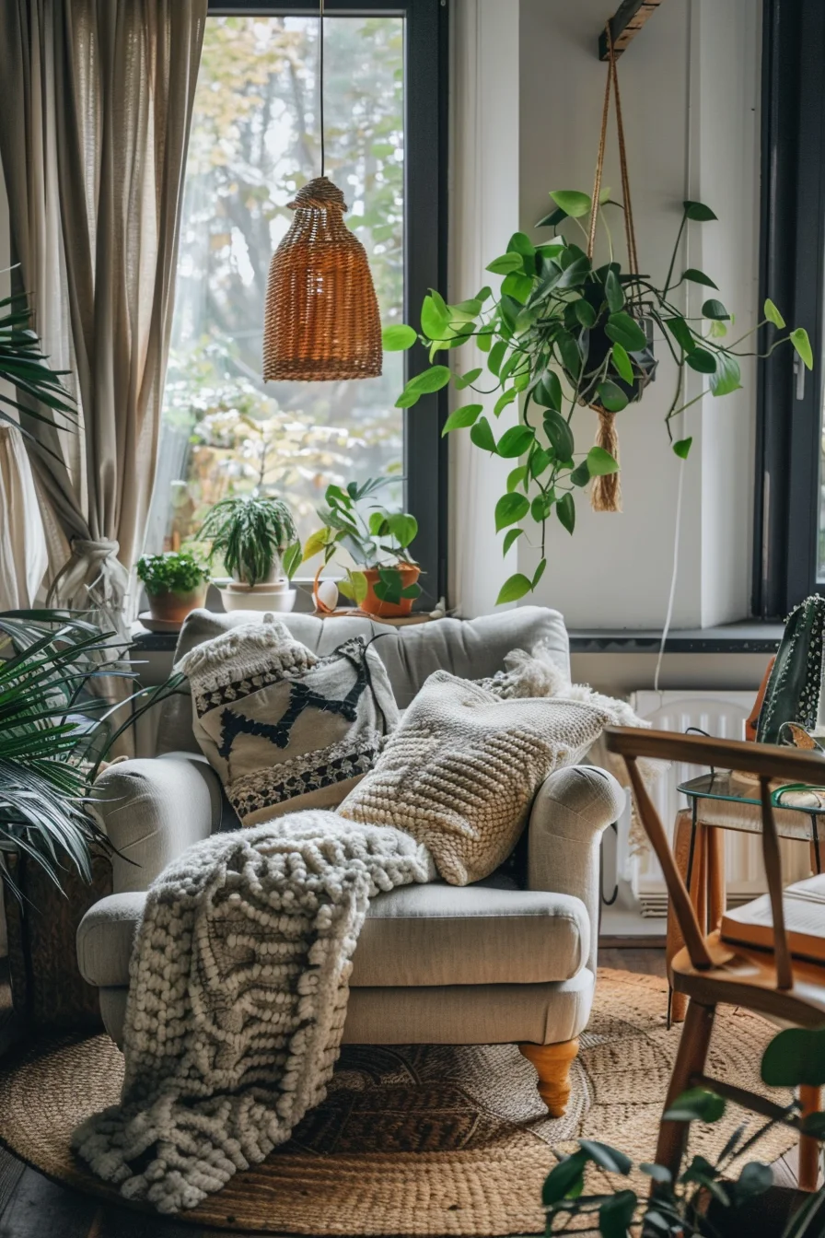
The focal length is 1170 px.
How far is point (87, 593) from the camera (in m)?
2.998
